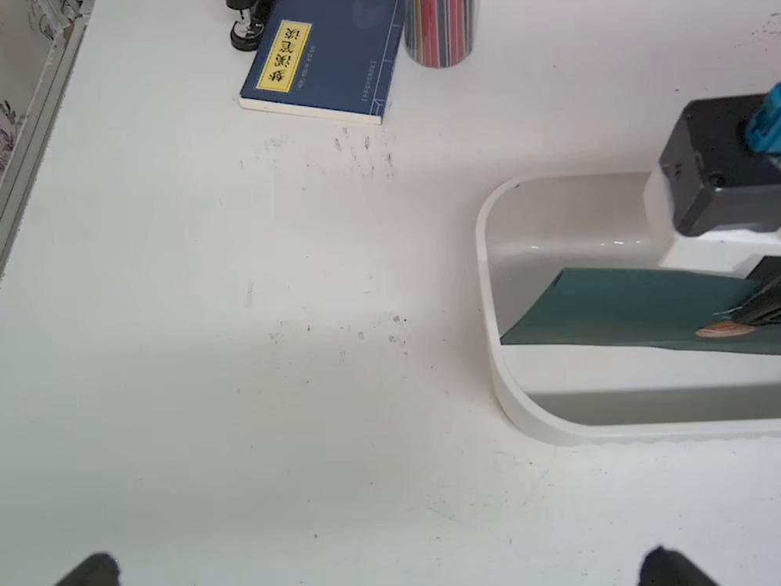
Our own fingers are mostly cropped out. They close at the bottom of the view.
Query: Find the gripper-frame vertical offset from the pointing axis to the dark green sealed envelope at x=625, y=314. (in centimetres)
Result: It's 6.2 cm down.
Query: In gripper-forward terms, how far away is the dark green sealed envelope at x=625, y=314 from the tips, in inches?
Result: Looks like 7.7 in.
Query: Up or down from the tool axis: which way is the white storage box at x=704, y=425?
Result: Shift down.
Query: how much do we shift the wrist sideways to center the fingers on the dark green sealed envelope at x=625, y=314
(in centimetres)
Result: 13.3 cm to the right, approximately.
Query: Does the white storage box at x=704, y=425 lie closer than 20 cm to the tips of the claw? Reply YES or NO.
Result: NO
